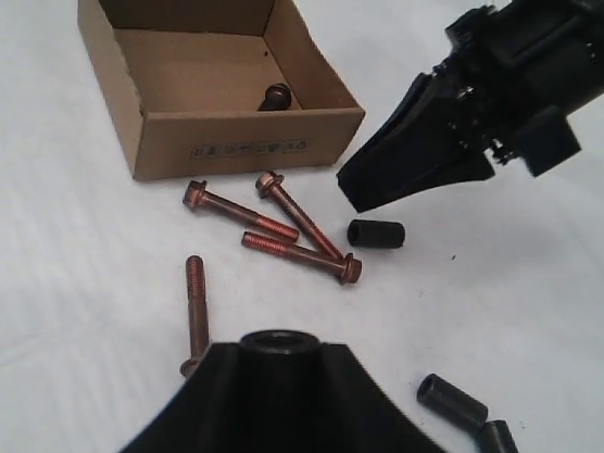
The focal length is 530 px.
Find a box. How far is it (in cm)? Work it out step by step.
Location: (242, 142)
Edge pixels: (102, 91), (337, 73)
Span in the image = √((337 − 102)² + (91 − 73)²) = 236 px
Actual span ≈ 16.0 cm
Distance = focal length × actual span / span in the image = 530 × 16.0 / 236 = 35.9 cm
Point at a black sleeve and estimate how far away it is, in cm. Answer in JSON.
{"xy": [279, 433], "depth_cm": 10.5}
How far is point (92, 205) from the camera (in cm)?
30.1
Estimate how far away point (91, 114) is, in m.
0.340
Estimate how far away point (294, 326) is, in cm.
29.9
